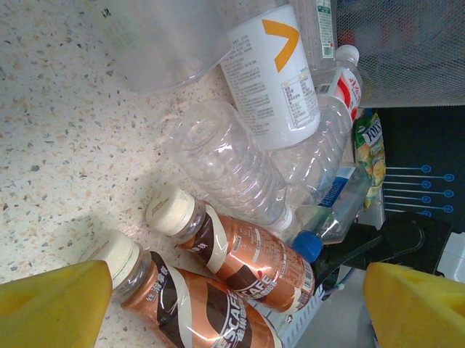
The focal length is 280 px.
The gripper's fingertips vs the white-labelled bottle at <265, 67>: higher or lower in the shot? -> lower
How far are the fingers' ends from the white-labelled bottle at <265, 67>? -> roughly 15.7 centimetres
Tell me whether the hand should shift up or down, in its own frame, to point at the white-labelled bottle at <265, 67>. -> up
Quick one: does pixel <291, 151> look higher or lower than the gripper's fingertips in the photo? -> higher
